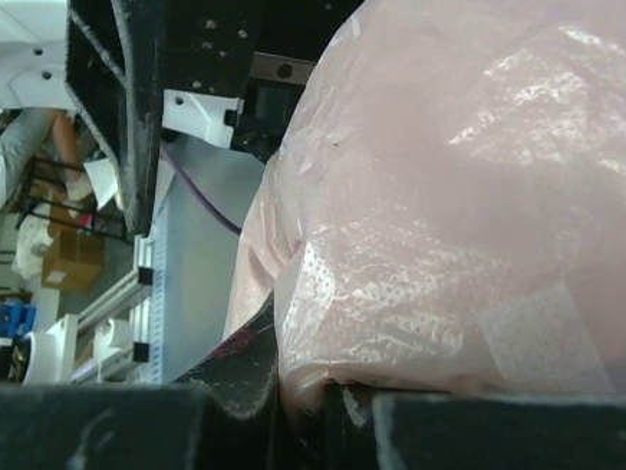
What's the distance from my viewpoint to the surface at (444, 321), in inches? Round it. 3 inches.
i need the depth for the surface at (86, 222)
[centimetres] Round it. 338 centimetres.
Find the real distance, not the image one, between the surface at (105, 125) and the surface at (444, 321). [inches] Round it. 5 inches.
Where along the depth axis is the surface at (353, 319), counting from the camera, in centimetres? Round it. 8 centimetres.
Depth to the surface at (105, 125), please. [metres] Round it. 0.17 metres.
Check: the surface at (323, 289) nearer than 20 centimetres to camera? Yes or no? Yes.
